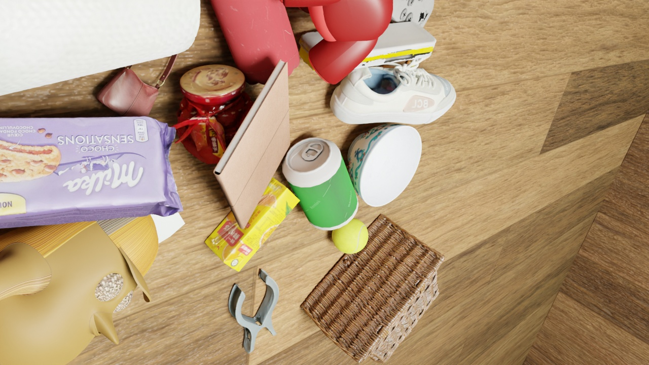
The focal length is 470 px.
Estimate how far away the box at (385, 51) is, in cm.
64.4
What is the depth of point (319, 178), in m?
0.66
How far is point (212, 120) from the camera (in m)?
0.48
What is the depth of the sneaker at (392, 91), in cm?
71.0
